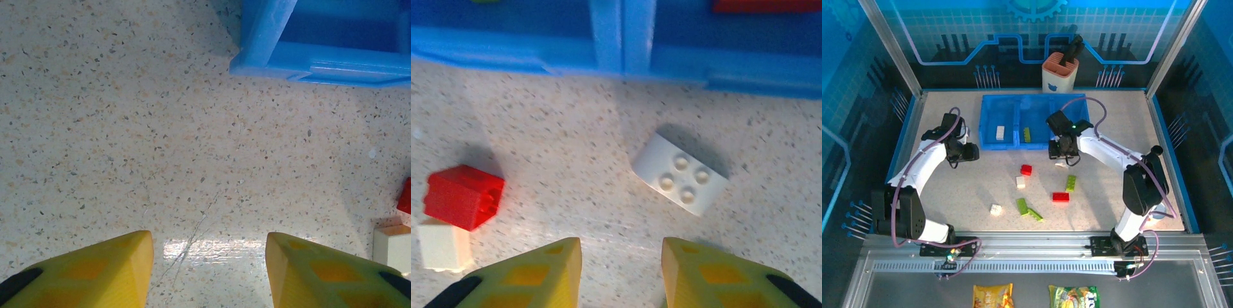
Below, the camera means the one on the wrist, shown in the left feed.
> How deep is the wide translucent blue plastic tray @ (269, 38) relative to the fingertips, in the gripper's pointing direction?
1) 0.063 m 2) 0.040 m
1
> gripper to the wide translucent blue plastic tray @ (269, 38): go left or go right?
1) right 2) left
1
